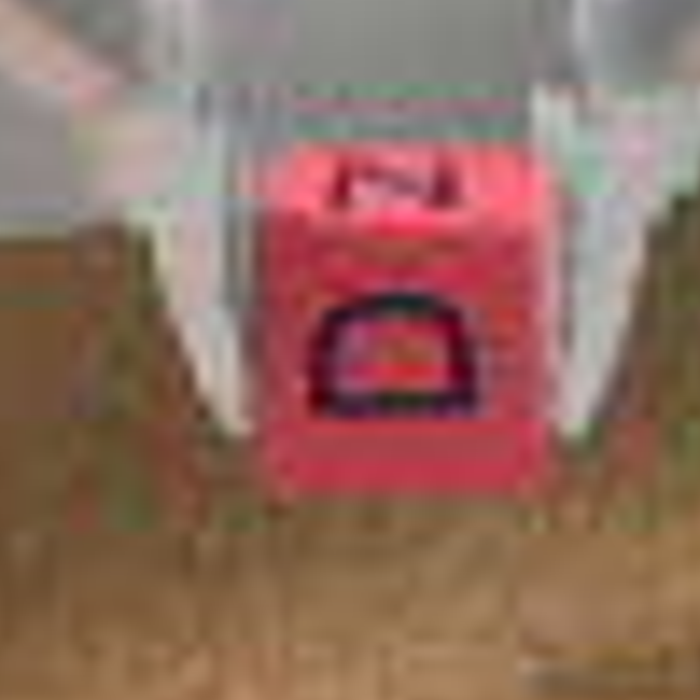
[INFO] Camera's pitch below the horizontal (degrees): 24°
